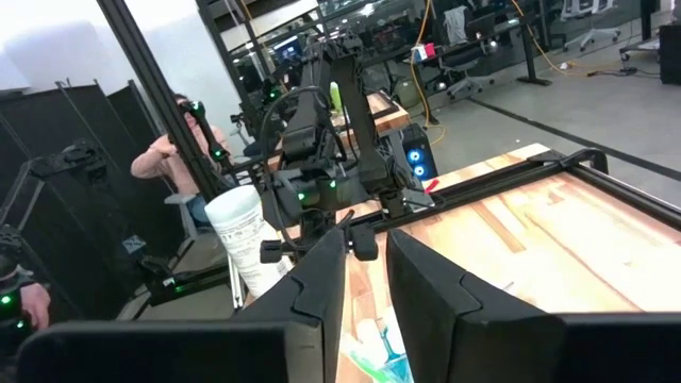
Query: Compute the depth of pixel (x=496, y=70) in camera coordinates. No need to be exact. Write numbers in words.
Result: Fifteen feet
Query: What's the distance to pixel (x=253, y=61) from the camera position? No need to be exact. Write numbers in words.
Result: Thirteen feet
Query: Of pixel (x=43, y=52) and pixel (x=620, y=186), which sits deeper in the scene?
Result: Pixel (x=43, y=52)
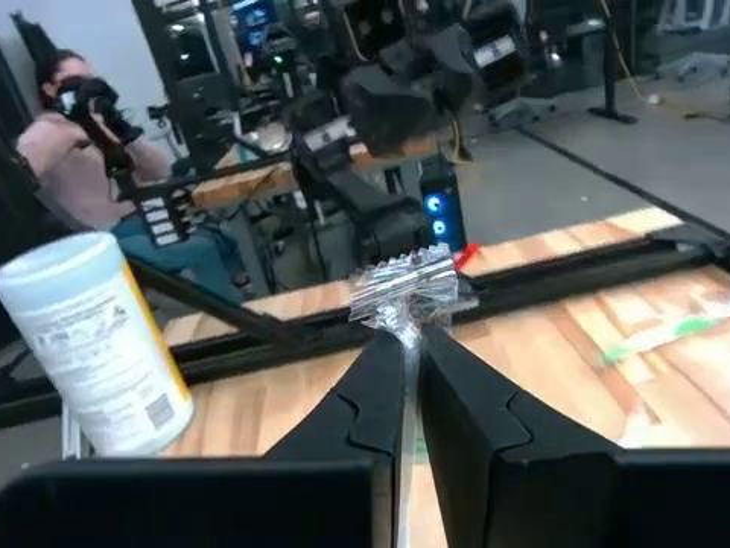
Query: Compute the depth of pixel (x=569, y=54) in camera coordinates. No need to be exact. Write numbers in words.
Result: Fourteen feet
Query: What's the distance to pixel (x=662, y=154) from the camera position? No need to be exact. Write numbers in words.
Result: Ten feet
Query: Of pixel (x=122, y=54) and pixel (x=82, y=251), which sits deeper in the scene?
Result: Pixel (x=122, y=54)
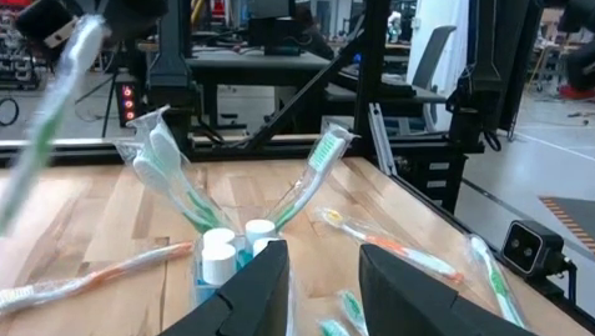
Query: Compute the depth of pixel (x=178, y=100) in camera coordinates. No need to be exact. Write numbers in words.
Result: Two feet
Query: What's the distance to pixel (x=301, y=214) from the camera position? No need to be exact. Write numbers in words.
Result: Two feet
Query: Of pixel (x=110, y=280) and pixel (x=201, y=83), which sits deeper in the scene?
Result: Pixel (x=201, y=83)
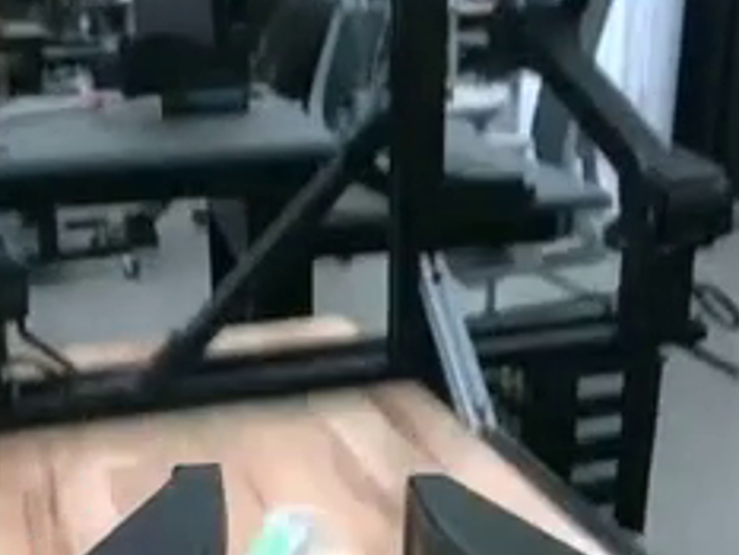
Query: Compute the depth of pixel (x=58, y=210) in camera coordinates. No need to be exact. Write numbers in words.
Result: Four feet
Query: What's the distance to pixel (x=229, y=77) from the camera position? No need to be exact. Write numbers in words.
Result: Four feet
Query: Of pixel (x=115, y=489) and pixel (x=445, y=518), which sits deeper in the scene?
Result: Pixel (x=115, y=489)
